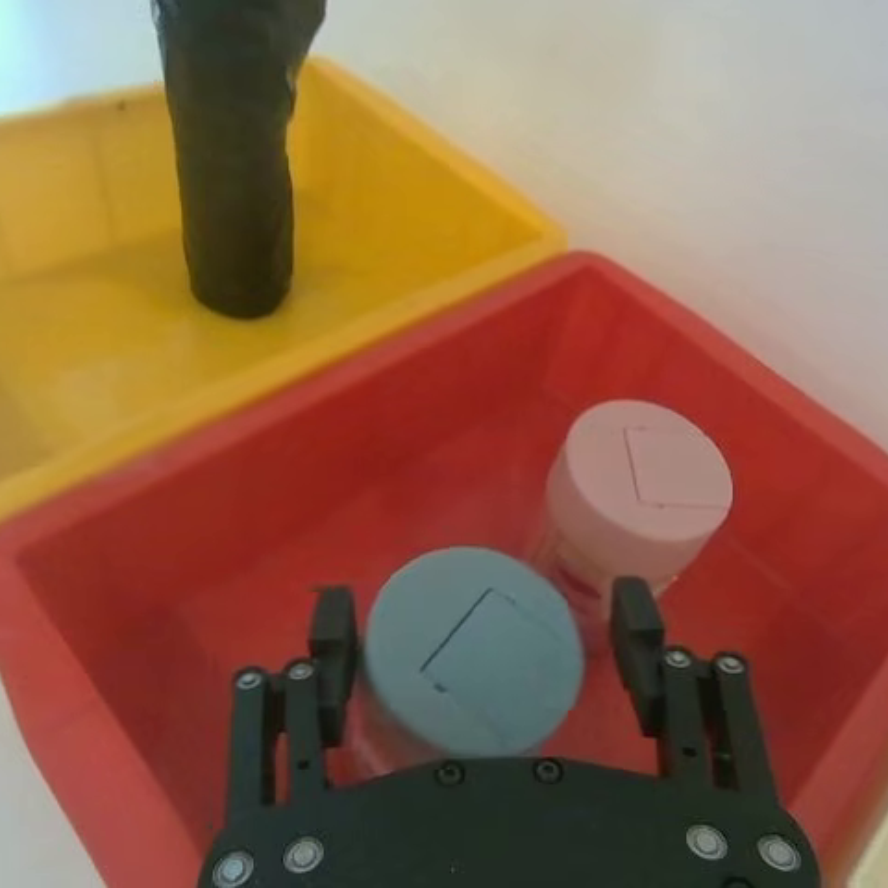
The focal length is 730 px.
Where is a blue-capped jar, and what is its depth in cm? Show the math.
Location: (468, 655)
Edge pixels: (363, 651), (583, 651)
Size in pixels = 583 - 363 = 220 px
Physical size ~ 4.7 cm
Depth = focal length * physical size / size in pixels = 730 * 4.7 / 220 = 15.6 cm
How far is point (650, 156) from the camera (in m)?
0.353
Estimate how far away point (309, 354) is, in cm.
23.4
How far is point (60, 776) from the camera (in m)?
0.150
